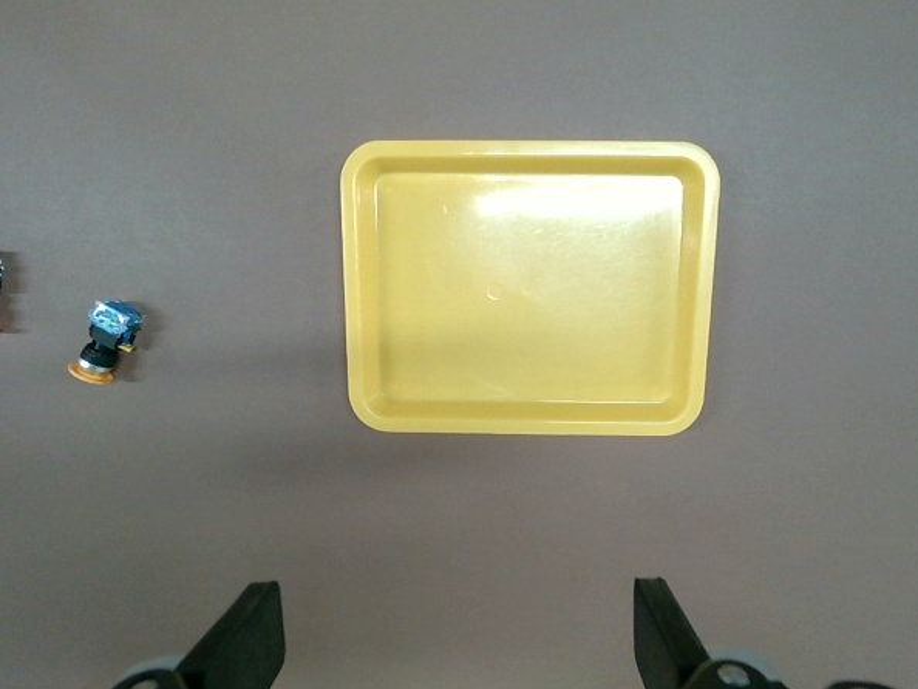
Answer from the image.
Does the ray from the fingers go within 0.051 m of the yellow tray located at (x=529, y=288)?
no

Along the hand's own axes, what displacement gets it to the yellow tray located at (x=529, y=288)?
right by 0.044 m / up by 0.093 m / forward by 0.412 m

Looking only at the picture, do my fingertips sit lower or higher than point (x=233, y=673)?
higher

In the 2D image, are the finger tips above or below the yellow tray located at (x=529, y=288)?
below

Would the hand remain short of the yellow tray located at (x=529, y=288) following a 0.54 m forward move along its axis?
no

